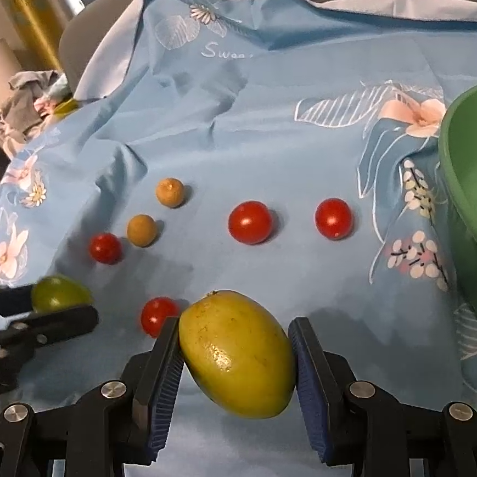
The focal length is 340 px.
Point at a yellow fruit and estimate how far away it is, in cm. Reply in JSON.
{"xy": [140, 228], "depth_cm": 27.4}
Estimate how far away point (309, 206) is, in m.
0.25
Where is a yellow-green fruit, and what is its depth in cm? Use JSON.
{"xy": [237, 352], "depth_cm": 9.5}
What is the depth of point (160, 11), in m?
0.50
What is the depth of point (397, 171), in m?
0.21
